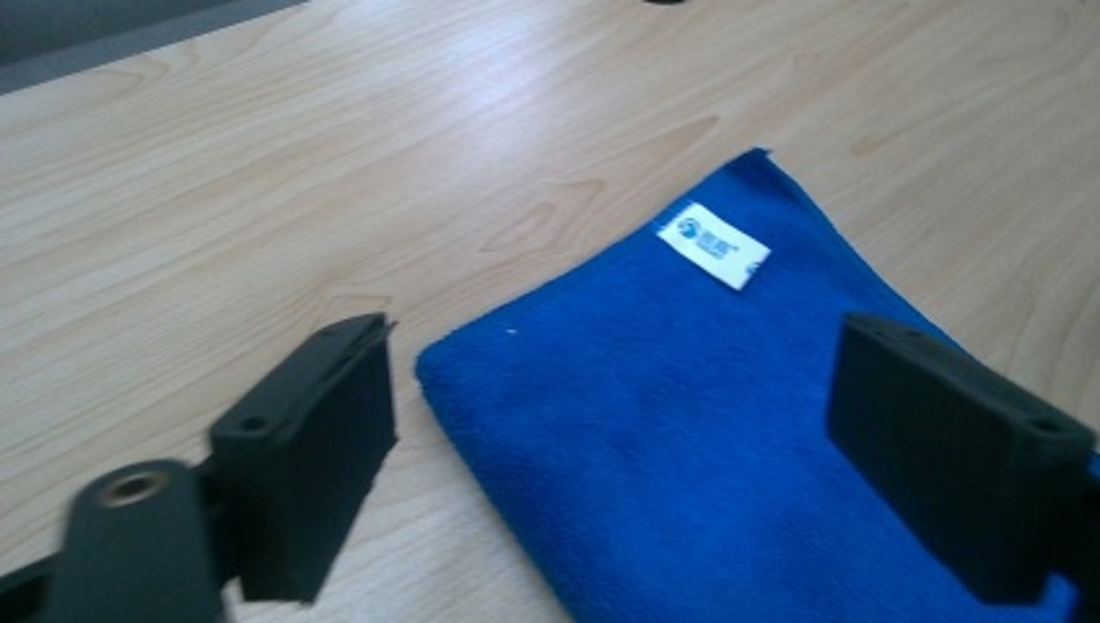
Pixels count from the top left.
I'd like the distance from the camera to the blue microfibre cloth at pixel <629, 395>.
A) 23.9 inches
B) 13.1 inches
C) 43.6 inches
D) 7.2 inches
D) 7.2 inches
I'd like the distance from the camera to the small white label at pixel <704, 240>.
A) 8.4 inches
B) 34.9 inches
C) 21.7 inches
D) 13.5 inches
A) 8.4 inches
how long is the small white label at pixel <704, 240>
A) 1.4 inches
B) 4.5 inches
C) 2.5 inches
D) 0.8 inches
A) 1.4 inches
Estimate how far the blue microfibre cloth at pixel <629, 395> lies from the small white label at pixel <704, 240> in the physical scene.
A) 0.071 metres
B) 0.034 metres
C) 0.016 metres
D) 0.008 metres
A) 0.071 metres
